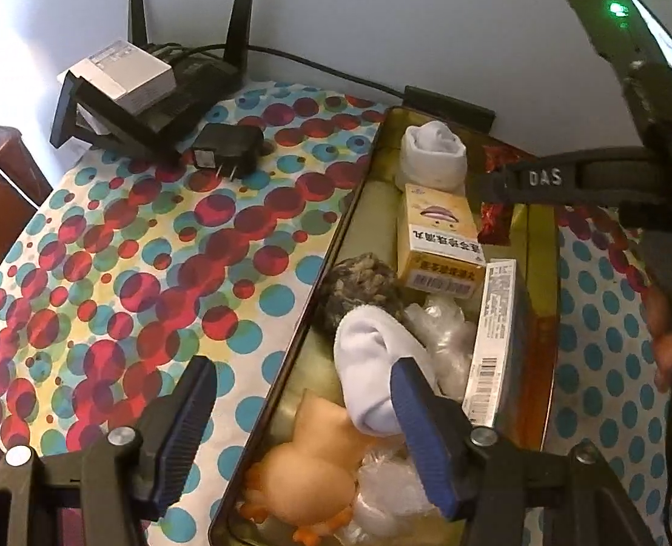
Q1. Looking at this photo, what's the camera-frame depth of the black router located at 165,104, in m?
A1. The estimated depth of the black router located at 165,104 from the camera is 0.290 m.

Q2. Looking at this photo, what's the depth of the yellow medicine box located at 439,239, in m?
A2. The estimated depth of the yellow medicine box located at 439,239 from the camera is 0.221 m.

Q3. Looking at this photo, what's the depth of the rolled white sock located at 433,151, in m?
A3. The estimated depth of the rolled white sock located at 433,151 from the camera is 0.253 m.

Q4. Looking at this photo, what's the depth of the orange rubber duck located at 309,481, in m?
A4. The estimated depth of the orange rubber duck located at 309,481 from the camera is 0.157 m.

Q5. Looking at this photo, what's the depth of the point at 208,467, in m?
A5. The estimated depth of the point at 208,467 from the camera is 0.194 m.

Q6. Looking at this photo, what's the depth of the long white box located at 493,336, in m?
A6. The estimated depth of the long white box located at 493,336 from the camera is 0.181 m.

